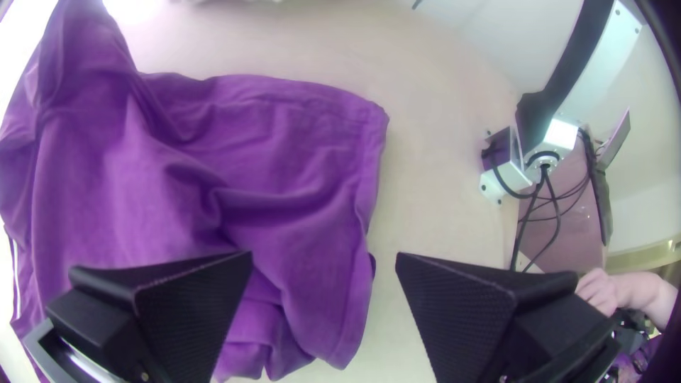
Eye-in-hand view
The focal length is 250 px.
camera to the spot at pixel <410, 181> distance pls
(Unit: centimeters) About 24.8 centimeters.
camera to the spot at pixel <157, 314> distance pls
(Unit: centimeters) About 4.5 centimeters.
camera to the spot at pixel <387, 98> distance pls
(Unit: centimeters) About 26.6 centimeters.
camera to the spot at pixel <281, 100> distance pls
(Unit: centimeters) About 21.4 centimeters.
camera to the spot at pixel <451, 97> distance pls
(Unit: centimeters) About 29.9 centimeters.
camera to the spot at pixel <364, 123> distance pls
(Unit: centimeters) About 23.3 centimeters.
